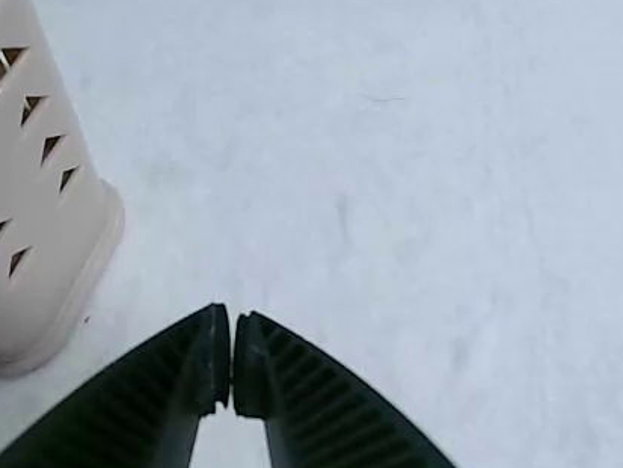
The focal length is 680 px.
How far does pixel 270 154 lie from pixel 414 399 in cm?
10.1

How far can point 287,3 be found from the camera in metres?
0.286

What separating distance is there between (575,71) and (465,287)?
0.107 meters

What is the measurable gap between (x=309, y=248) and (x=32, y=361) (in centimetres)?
9.6

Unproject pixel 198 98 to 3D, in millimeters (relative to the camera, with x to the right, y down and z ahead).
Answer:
(-44, -52, 261)

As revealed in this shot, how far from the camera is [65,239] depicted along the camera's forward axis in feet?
0.636

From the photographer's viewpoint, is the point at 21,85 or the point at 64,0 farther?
the point at 64,0

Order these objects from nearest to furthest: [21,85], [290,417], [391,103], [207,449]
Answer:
[290,417], [21,85], [207,449], [391,103]

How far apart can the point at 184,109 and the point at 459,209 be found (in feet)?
0.357

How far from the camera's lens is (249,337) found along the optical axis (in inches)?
5.16

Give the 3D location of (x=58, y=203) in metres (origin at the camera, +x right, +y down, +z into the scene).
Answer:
(-0.069, -0.008, 0.183)

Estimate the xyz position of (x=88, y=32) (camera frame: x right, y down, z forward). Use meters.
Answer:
(-0.091, -0.082, 0.274)

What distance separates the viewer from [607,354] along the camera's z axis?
0.727ft

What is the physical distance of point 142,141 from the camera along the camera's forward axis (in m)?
0.251

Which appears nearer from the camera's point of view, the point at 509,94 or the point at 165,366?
the point at 165,366

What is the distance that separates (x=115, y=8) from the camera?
28.1 centimetres

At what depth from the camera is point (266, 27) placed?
10.99 inches

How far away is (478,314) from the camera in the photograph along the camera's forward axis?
0.225 meters

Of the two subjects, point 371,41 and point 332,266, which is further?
point 371,41

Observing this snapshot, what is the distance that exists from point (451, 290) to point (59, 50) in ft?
0.585

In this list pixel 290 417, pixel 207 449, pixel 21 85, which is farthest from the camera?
pixel 207 449

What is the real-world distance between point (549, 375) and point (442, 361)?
33 mm

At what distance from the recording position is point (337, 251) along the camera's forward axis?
9.19 inches
